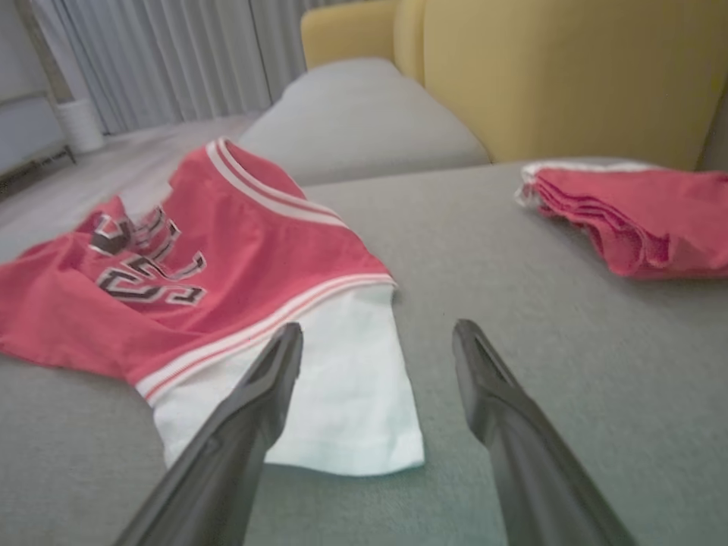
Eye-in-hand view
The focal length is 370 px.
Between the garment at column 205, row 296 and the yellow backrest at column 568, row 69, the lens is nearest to the garment.
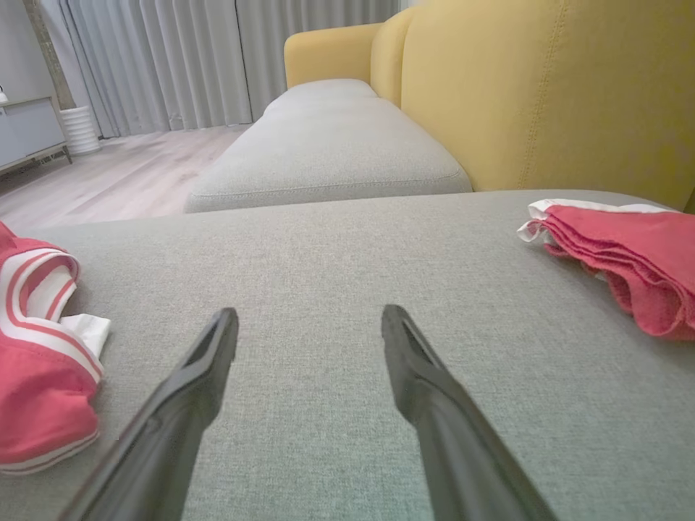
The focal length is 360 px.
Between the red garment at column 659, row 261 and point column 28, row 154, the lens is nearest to the red garment at column 659, row 261.
